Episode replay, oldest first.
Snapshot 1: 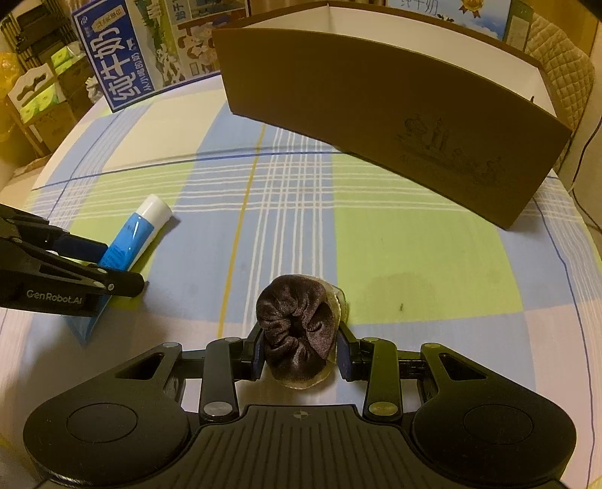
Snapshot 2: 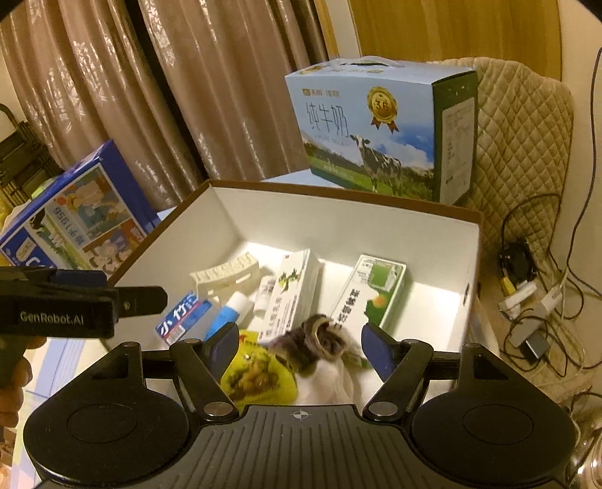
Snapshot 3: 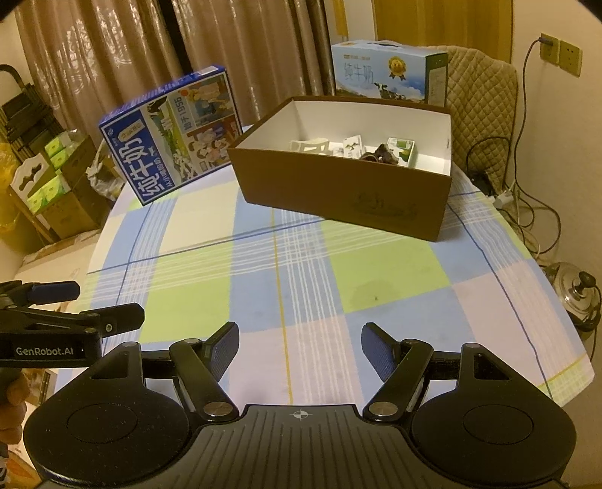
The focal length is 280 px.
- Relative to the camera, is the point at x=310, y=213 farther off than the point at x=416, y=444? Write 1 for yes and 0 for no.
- 1
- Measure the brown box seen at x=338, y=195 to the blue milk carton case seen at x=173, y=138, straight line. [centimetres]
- Just about 37.5 centimeters.
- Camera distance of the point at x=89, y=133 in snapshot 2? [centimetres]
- It's roughly 118.8 centimeters from the lens.
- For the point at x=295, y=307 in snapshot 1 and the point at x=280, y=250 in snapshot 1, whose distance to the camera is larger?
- The point at x=280, y=250 in snapshot 1, it's more distant.
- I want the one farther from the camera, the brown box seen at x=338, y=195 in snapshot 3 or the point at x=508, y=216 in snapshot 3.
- Farther: the point at x=508, y=216 in snapshot 3
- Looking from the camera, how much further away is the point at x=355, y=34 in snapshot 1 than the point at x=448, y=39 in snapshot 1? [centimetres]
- It's 8.0 centimeters farther away.
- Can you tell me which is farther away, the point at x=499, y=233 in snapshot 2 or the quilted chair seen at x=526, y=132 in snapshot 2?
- That's the point at x=499, y=233 in snapshot 2.
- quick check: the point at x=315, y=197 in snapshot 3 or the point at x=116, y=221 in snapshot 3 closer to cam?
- The point at x=315, y=197 in snapshot 3 is nearer the lens.
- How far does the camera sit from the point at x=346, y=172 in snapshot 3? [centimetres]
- Approximately 36.2 centimeters.
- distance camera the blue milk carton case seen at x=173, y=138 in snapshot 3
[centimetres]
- Roughly 51.0 centimeters from the viewpoint.
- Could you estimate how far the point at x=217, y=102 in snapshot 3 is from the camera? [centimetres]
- The camera is 50.0 centimeters from the point at x=217, y=102 in snapshot 3.
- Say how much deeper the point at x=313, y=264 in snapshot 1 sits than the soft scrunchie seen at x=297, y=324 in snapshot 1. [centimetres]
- 7.8 centimeters farther.
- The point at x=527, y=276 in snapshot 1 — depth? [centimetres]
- Depth: 18.0 centimeters.
